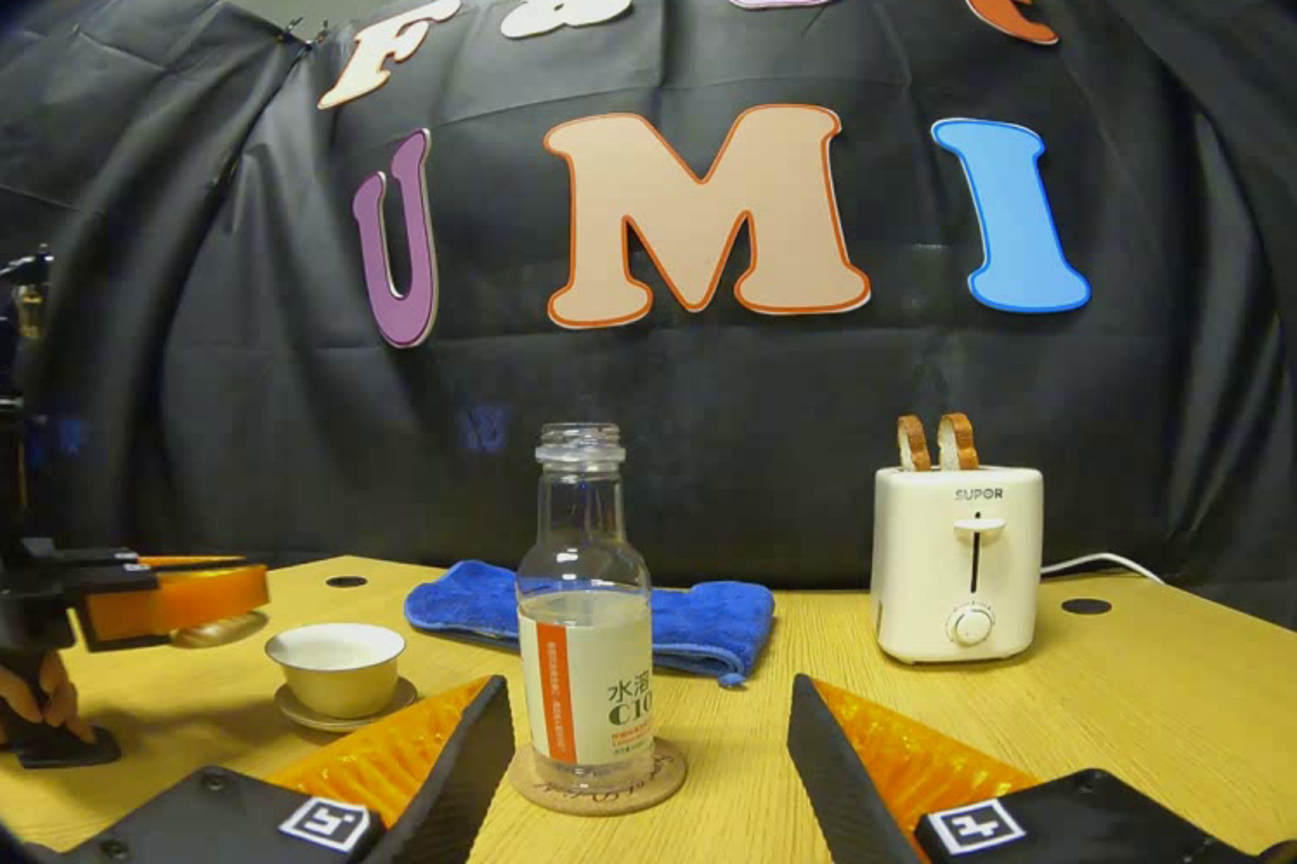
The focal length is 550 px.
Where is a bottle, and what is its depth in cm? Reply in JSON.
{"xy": [581, 575], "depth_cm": 23.2}
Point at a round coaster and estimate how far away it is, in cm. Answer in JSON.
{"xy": [581, 804], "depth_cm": 22.5}
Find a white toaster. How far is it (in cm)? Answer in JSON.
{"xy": [959, 514], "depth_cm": 35.9}
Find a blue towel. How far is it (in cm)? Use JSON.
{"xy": [711, 618], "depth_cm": 45.4}
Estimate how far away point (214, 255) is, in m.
0.819
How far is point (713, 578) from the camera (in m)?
0.647
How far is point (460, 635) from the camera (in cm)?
47.1
